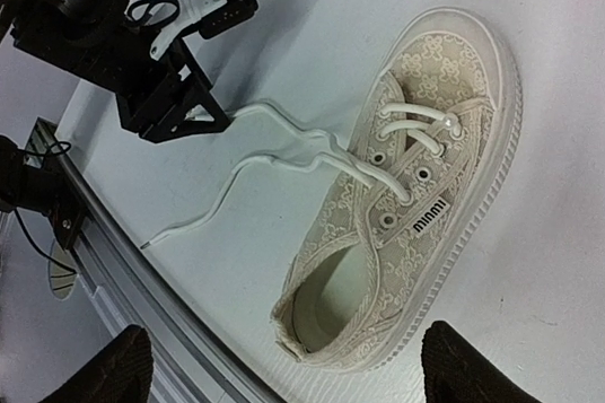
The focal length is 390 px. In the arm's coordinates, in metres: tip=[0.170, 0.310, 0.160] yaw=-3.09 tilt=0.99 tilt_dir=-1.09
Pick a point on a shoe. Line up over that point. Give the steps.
Shoe: at (384, 243)
Going straight down, the gripper lands at: (415, 316)
Gap right in the picture ≈ -0.004 m
Gap up in the picture ≈ 0.038 m
Picture right, in the arm's axes = (cos(yaw), sin(yaw)) = (cos(-3.09), sin(-3.09)) = (-0.999, -0.052)
Picture up, in the arm's axes = (-sin(yaw), cos(yaw)) = (0.052, -0.999)
Move = gap right × picture right + gap up × picture up = -0.004 × (-0.999, -0.052) + 0.038 × (0.052, -0.999) = (0.006, -0.038) m
Goal = tip + move = (0.170, 0.310) + (0.006, -0.038) = (0.176, 0.272) m
Length of the move = √(0.006² + (-0.038)²) = 0.038 m
Lined up to begin with (within 0.02 m)? 0.038 ≥ 0.02, so no
